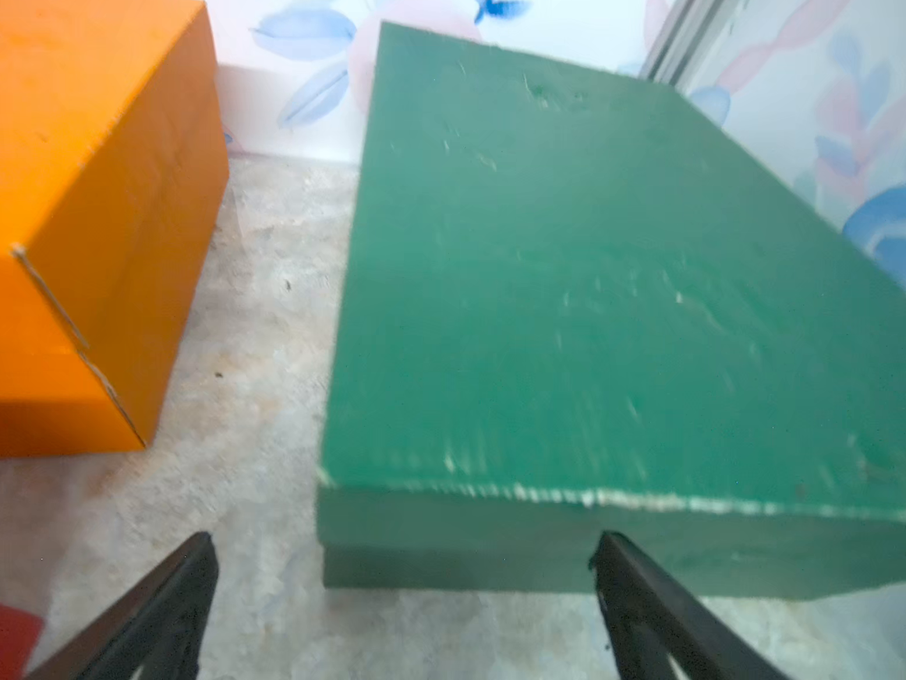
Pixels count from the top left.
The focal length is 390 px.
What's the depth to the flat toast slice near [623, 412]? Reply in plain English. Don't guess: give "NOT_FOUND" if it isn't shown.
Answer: NOT_FOUND
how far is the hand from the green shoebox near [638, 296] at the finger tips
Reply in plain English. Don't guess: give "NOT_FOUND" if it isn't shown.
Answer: The green shoebox near [638, 296] sits 11.1 cm from the gripper's fingertips.
